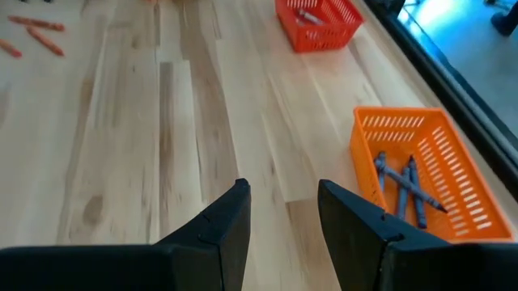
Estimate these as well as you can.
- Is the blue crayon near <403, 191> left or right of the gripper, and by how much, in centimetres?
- 14.6 centimetres right
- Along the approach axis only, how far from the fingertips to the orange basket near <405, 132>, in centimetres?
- about 21.3 centimetres
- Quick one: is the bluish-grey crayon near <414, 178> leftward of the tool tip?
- no
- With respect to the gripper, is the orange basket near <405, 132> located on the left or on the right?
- right
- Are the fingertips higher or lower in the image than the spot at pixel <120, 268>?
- higher
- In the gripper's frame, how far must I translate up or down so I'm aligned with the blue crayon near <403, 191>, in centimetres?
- 9.6 centimetres down
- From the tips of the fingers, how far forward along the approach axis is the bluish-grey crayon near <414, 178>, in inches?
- about 6.9 inches
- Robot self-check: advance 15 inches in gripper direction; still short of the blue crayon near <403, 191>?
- no
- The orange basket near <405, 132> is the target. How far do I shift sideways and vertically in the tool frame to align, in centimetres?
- 16.4 centimetres right / 4.3 centimetres down
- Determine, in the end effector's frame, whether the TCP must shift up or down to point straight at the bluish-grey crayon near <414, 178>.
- down
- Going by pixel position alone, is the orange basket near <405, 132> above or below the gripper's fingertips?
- above
